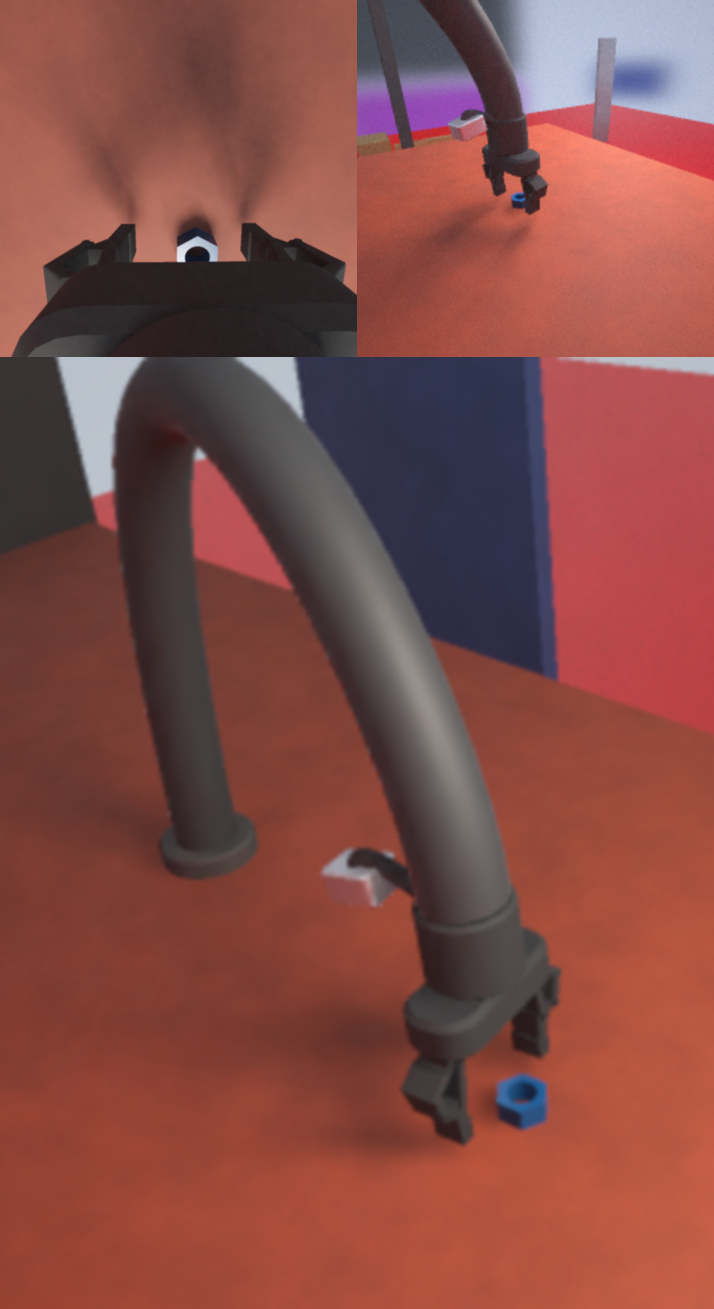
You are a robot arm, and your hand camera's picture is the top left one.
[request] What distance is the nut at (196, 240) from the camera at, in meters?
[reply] Approximately 0.154 meters.
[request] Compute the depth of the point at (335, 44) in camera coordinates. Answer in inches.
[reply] 5.6 inches.
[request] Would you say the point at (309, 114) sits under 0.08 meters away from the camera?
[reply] no
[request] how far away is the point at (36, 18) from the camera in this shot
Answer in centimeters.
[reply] Its depth is about 13.5 centimeters.
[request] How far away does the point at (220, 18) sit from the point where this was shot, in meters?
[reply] Its depth is about 0.137 meters.
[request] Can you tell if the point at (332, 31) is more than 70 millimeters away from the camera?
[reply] yes
